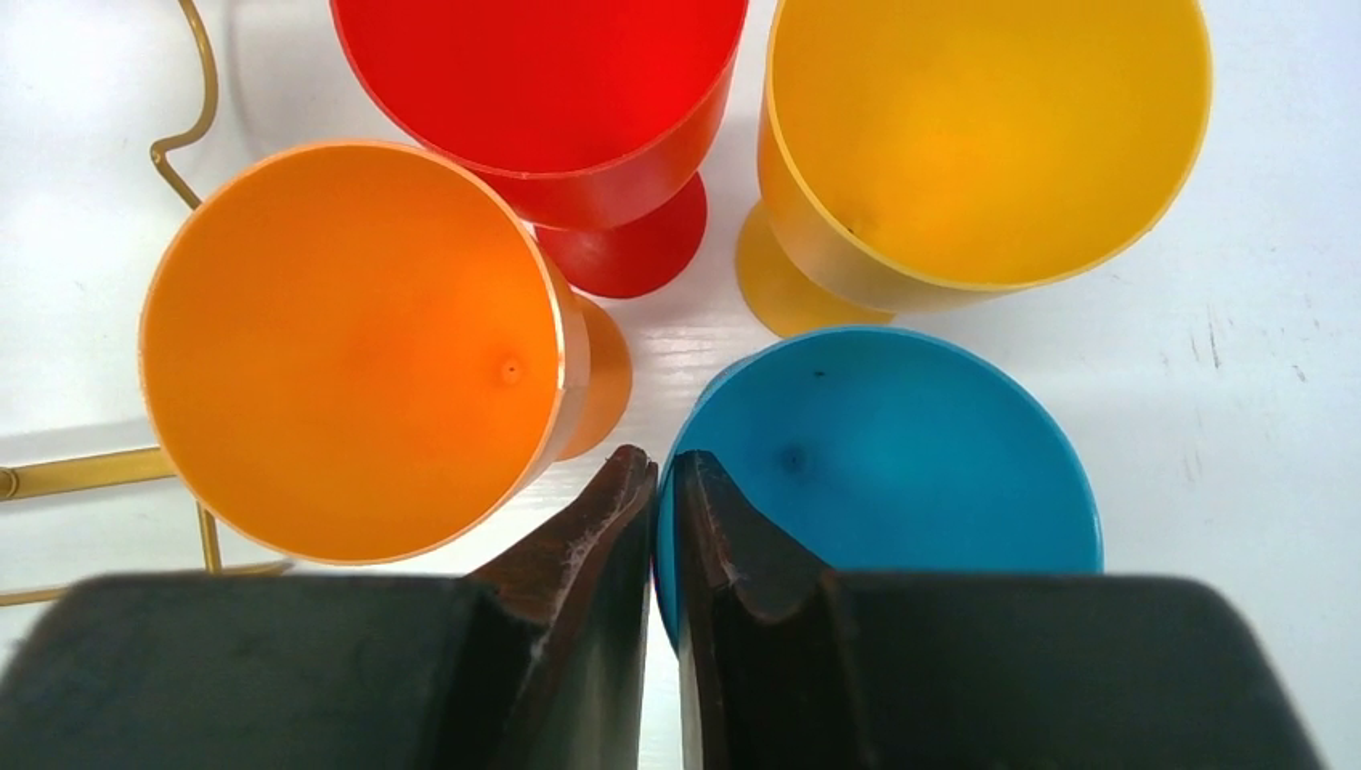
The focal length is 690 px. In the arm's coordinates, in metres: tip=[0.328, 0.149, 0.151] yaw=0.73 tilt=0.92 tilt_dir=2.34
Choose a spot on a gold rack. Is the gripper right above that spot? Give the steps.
Gold rack: pixel (77, 474)
Spot straight below the gripper: (663, 466)
Offset right in the picture: about -0.225 m
Offset up in the picture: about -0.012 m
Picture right, in the arm's axes = (cos(yaw), sin(yaw)) = (cos(0.73), sin(0.73)) = (0.745, 0.667)
Picture up, in the arm's axes = (-sin(yaw), cos(yaw)) = (-0.667, 0.745)
Move = offset right * picture right + offset up * picture up = -0.225 * (0.745, 0.667) + (-0.012) * (-0.667, 0.745) = (-0.160, -0.159) m
Goal = tip + move = (0.328, 0.149) + (-0.160, -0.159) = (0.168, -0.010) m
Distance to move = sqrt((-0.160)^2 + (-0.159)^2) = 0.226 m
Lined up (within 0.02 m)? 0.226 >= 0.02, so no
